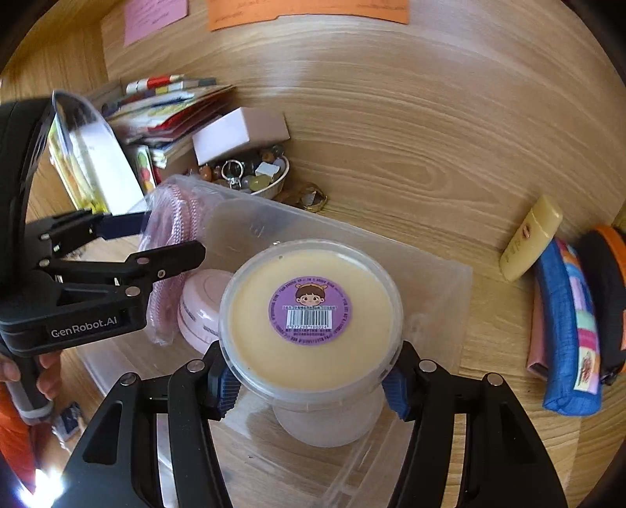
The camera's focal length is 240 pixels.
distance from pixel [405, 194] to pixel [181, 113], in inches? 9.4
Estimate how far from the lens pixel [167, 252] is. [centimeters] 12.2
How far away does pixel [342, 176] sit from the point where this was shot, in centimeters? 25.4
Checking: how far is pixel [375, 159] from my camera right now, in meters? 0.226
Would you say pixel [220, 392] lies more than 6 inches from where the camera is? no
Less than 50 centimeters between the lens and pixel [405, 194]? yes
